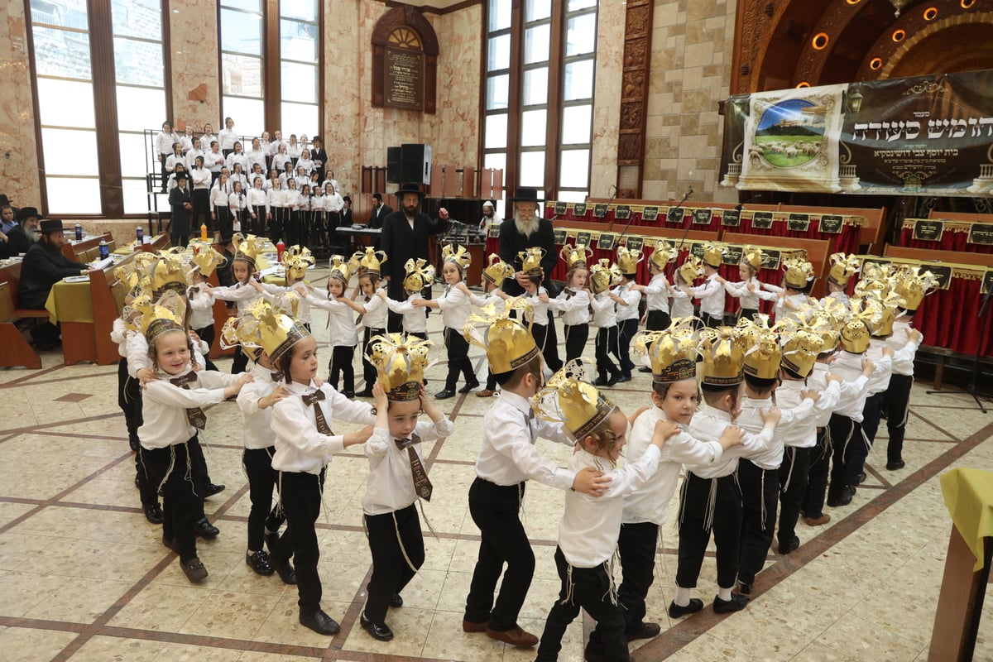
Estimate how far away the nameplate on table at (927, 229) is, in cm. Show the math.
Endpoints: (912, 230), (943, 230)
Real size ≈ 38.4 cm
Size in the image = 943 - 912 = 31 px
Focal length ≈ 680 px
Depth = focal length · real size / size in the image = 680 · 38.4 / 31 = 842.3 cm
